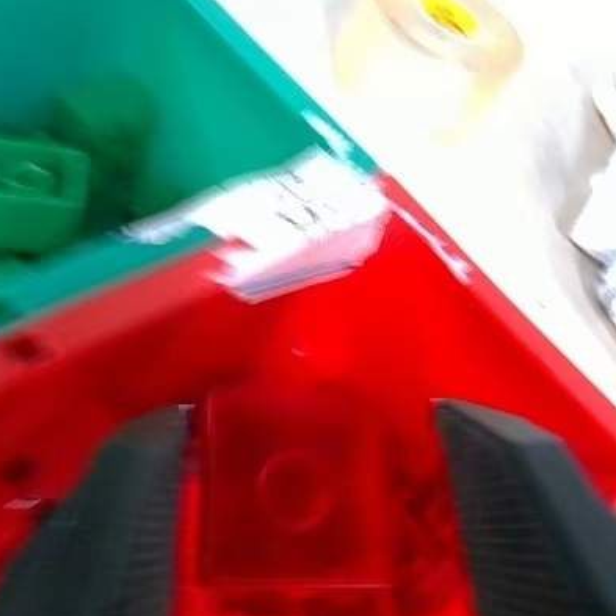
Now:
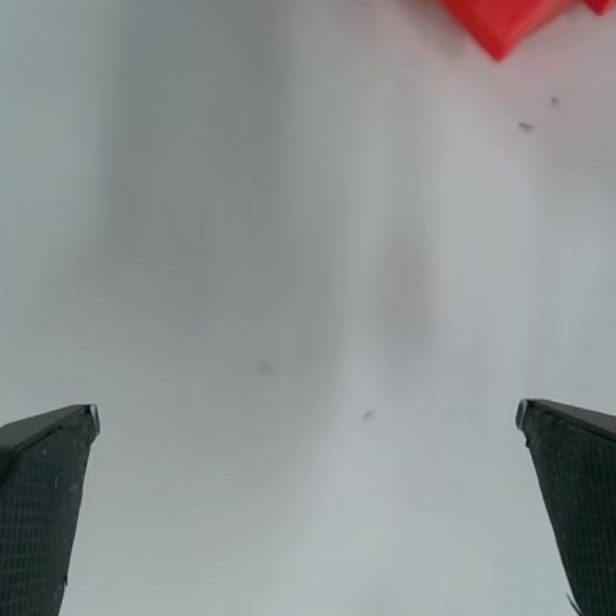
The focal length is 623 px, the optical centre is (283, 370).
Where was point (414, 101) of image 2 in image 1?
out of view
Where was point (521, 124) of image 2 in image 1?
out of view
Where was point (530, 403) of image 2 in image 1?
on the gripper
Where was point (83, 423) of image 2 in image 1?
on the gripper
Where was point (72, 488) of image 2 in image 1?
on the gripper
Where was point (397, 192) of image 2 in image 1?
out of view
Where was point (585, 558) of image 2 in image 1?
on the gripper
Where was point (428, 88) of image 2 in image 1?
out of view
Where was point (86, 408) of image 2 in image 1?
on the gripper
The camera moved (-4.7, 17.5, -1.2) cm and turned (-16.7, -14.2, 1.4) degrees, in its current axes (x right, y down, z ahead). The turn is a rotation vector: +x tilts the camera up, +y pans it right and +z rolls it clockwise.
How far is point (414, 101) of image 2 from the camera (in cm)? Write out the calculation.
Same point in image 1: out of view, so can't triangulate
Depth ≈ 18.6 cm
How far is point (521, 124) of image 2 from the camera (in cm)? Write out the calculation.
Same point in image 1: out of view, so can't triangulate
Depth ≈ 18.4 cm
